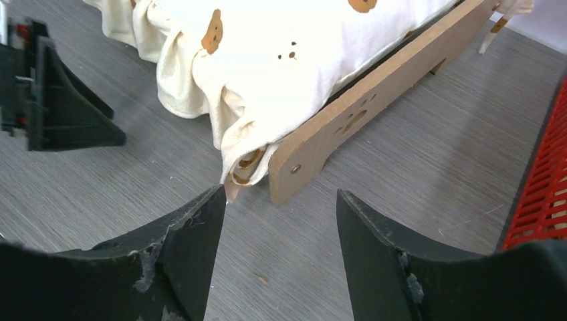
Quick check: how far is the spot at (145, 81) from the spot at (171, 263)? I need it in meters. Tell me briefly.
The straight-line distance between the spot at (145, 81) and the spot at (171, 263) is 0.414 meters.

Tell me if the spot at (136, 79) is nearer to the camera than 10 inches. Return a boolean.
false

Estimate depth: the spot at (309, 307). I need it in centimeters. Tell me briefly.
The distance from the camera to the spot at (309, 307) is 31.8 centimeters.

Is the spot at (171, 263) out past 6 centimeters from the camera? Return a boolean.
true

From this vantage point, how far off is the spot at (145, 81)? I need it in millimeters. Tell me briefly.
In this image, the depth of the spot at (145, 81) is roughly 426 millimeters.

